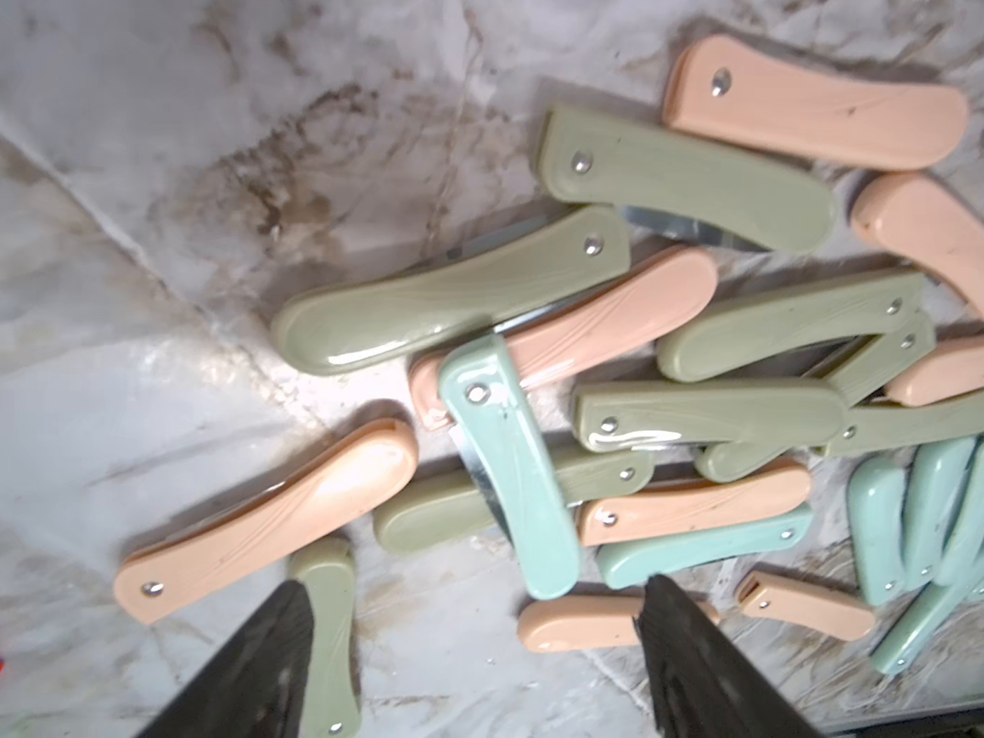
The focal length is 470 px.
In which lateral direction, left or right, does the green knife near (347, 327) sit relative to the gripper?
left
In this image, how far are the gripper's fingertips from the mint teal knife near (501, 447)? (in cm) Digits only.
4.6
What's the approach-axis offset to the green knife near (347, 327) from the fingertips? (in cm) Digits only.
4.6
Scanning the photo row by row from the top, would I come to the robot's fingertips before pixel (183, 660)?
yes
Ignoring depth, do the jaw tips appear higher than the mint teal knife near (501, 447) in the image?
no
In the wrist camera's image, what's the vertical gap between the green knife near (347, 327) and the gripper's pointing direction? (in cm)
up 3.5
